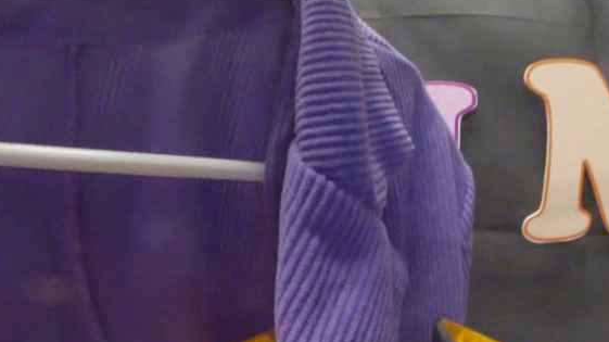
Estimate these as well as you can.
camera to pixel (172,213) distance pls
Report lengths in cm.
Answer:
12.9
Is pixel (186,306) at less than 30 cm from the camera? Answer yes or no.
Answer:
Yes.
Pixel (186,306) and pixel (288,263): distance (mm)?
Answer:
61
